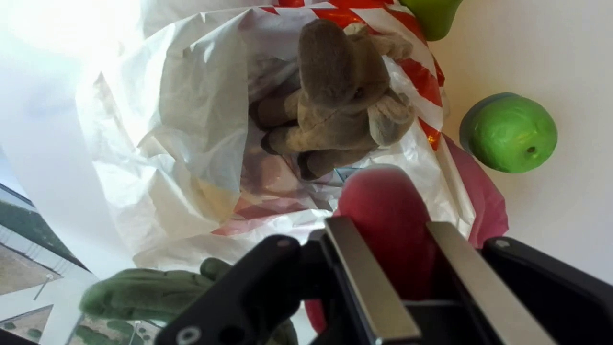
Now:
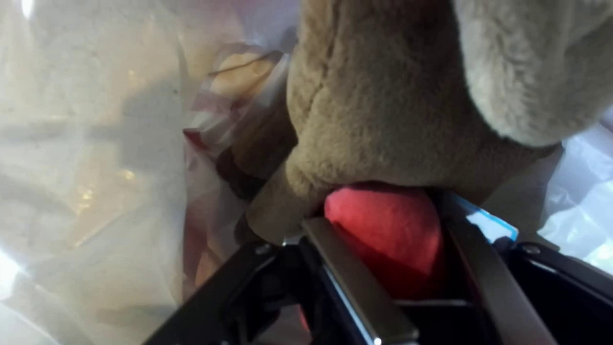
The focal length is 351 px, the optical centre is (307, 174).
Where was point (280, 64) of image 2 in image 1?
[282, 73]
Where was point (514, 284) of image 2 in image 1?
on the gripper
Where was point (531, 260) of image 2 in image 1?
on the gripper
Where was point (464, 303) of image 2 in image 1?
on the gripper
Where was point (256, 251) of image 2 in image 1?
on the gripper
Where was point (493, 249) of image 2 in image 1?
on the gripper
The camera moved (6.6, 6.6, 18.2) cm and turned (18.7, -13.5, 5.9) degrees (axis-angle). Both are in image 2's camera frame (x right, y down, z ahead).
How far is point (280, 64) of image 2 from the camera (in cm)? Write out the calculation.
In image 1: (282, 73)
Lens distortion: small
With the camera's turn undone = (282, 73) rotated by (-18.7, 13.5, -5.9) degrees = (361, 189)
Shift in y = 189 − 64 = 125 px
Pixels from centre = 189 − 174 = 15 px
Depth = (focal length × move down − pixels from centre × move ahead) / shift = (351 × 6.6 − 15 × 18.2) / 125 = (2316.6 − 273) / 125 = 2043.6 / 125 = 16.3 cm
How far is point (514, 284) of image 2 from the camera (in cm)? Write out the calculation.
In image 1: it moves with the camera, so can't triangulate
Estimated depth ≈ 9.4 cm
